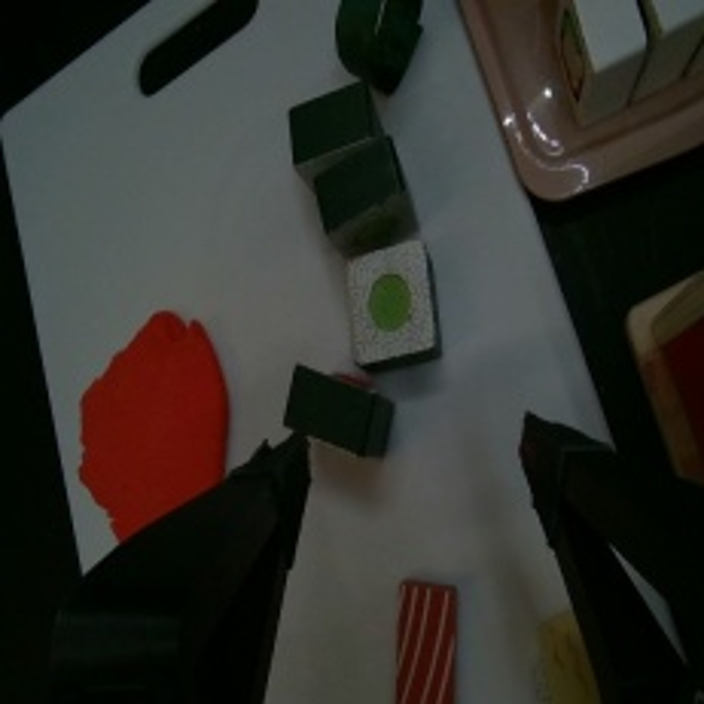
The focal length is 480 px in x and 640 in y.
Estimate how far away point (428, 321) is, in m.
0.20
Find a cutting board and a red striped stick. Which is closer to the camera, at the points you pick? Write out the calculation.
Cutting board: at (184, 184), depth ≈ 26.6 cm
Red striped stick: at (425, 665), depth ≈ 20.4 cm
Compare the depths: 20.4 < 26.6
Closer: red striped stick
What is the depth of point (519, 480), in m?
0.21
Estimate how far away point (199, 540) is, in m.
0.09
